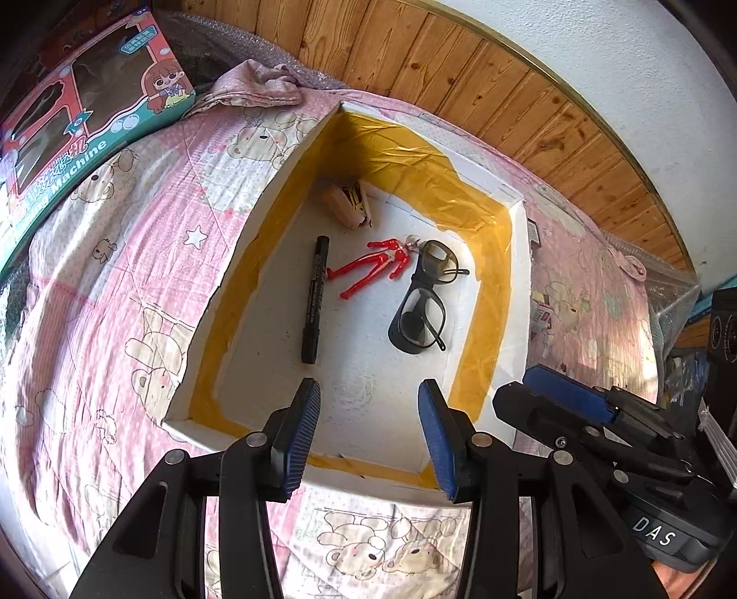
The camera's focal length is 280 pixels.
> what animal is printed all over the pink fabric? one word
Bears
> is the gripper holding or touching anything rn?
No, the jaws are open with nothing between them.
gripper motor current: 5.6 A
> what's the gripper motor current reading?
5.6 A
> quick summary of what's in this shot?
An open gripper is over a white box lined with yellow-brown tape, holding a black marker, a red figure, black-framed glasses and a small tan item, all on a pink printed quilt.
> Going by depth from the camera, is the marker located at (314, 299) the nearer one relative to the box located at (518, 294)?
no
